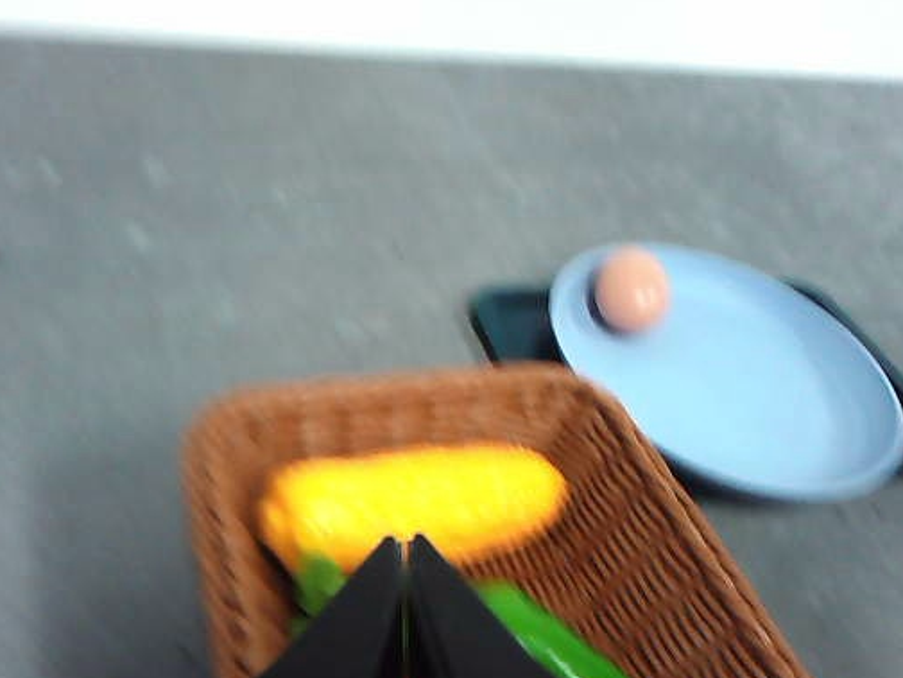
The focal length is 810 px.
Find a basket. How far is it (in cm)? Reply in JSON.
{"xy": [633, 567], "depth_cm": 34.4}
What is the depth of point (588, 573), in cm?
36.0
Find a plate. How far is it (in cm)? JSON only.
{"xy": [748, 386], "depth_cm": 50.3}
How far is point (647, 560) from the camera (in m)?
0.34
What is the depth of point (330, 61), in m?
0.73
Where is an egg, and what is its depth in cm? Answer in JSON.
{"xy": [633, 287], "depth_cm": 49.3}
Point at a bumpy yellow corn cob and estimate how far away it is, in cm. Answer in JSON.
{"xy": [477, 499], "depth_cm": 33.0}
